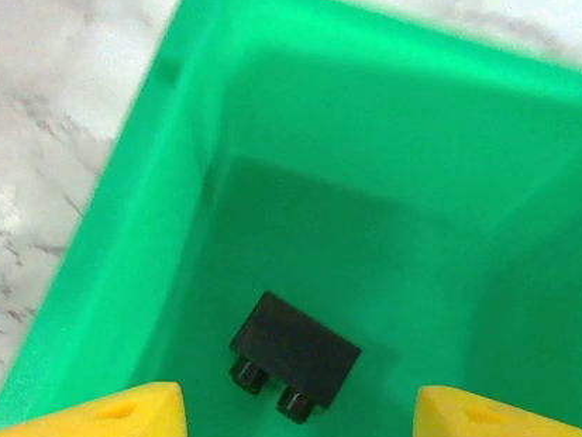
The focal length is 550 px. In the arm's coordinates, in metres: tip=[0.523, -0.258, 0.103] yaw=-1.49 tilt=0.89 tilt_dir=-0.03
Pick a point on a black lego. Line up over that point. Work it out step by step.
Black lego: pixel (293, 355)
Where the gripper would land: (267, 430)
Offset right in the picture ≈ 0.004 m
Offset up in the picture ≈ 0.018 m
Picture right, in the arm's axes = (cos(yaw), sin(yaw)) = (cos(-1.49), sin(-1.49)) = (0.081, -0.997)
Picture up, in the arm's axes = (-sin(yaw), cos(yaw)) = (0.997, 0.081)
Move = offset right * picture right + offset up * picture up = 0.004 * (0.081, -0.997) + 0.018 * (0.997, 0.081) = (0.018, -0.003) m
Goal = tip + move = (0.523, -0.258) + (0.018, -0.003) = (0.541, -0.261) m
Length of the move = sqrt(0.018^2 + (-0.003)^2) = 0.018 m
Lined up before the move (within 0.02 m)? 0.018 < 0.02, so yes
